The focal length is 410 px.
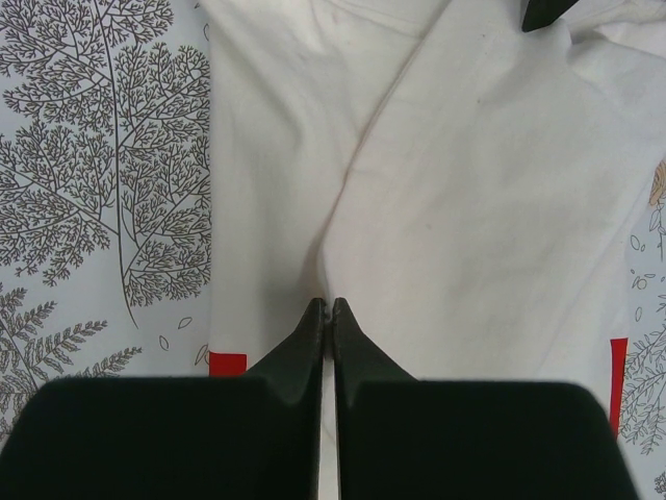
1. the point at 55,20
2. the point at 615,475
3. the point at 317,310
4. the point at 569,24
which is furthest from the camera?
the point at 569,24

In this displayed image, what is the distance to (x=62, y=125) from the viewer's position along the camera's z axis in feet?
0.526

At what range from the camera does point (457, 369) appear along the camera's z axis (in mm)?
177

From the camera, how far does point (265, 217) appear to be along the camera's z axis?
0.159m

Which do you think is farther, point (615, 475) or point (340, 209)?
point (340, 209)

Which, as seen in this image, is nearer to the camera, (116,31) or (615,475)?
(615,475)

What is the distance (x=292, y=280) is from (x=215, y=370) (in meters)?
0.046

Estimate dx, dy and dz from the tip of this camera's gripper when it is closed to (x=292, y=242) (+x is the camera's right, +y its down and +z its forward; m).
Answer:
(-0.014, -0.024, 0.010)

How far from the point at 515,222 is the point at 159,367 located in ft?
0.544

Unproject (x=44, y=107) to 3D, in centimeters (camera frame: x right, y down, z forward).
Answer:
(-11.4, -5.8, 15.9)

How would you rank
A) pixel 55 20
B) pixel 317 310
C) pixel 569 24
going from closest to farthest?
1. pixel 317 310
2. pixel 55 20
3. pixel 569 24

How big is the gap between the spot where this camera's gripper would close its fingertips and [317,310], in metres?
0.018

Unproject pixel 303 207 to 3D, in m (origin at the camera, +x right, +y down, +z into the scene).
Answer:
(-0.012, -0.018, 0.159)

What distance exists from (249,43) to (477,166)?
10.6 centimetres

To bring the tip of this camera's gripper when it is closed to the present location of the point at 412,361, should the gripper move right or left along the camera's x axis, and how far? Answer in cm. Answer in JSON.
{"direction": "right", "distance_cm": 3.6}

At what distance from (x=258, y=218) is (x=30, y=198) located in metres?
0.091

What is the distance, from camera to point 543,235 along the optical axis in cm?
17.7

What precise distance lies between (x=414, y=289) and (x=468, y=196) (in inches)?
1.84

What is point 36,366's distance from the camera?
16.5cm

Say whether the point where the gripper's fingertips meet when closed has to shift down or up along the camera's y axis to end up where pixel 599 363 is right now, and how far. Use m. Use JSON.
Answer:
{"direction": "down", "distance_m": 0.033}

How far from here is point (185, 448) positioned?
3.1 cm

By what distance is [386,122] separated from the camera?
17.2cm

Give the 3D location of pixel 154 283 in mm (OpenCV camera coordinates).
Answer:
(-75, 12, 172)

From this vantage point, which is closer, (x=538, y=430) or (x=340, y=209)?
(x=538, y=430)

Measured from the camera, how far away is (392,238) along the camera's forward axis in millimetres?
174

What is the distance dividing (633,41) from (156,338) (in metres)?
0.251

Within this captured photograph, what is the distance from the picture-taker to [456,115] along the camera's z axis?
17.6 cm
